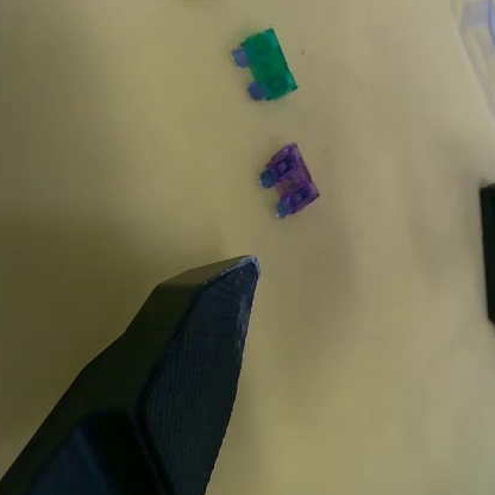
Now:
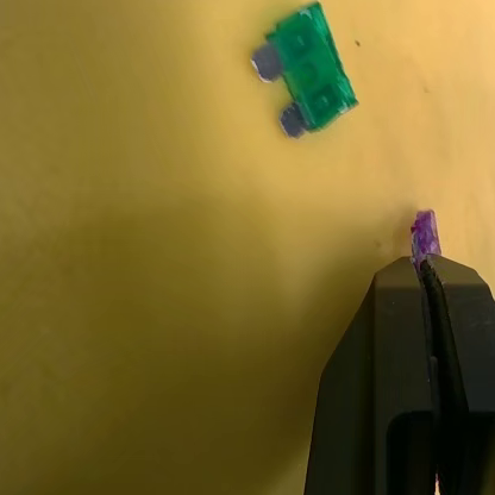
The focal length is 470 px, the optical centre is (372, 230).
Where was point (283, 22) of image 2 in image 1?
[251, 37]
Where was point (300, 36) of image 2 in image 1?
[260, 45]
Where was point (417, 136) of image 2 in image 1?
[352, 119]
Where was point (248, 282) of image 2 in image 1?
[228, 178]
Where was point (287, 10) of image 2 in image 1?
[254, 31]
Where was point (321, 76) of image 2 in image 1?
[274, 70]
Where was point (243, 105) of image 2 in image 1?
[226, 81]
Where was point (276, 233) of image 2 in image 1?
[246, 156]
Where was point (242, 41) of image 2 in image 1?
[227, 45]
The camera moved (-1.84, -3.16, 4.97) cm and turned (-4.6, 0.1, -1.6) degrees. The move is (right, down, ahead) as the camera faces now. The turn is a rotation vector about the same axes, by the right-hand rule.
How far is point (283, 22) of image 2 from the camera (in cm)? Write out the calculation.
In image 1: (251, 37)
Lens distortion: small
With the camera's turn undone = (251, 37) rotated by (4.6, -0.1, 1.6) degrees = (252, -12)
Shift in y = -12 - 22 = -34 px
Pixels from centre = -12 - 230 = -242 px
Depth = (focal length * move down - pixels from centre * move ahead) / shift = (470 * (-3.16) - (-242) * 4.97) / (-34) = (-1485.2 - (-1202.74)) / (-34) = -282.46 / (-34) = 8.3 cm
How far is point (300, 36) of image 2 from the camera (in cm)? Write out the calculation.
In image 1: (260, 45)
Lens distortion: small
With the camera's turn undone = (260, 45) rotated by (4.6, -0.1, 1.6) degrees = (261, -3)
Shift in x = 261 - 300 = -39 px
Pixels from centre = 261 - 372 = -111 px
Depth = (focal length * move right - pixels from centre * move ahead) / shift = (470 * (-1.84) - (-111) * 4.97) / (-39) = (-864.8 - (-551.67)) / (-39) = -313.13 / (-39) = 8.0 cm
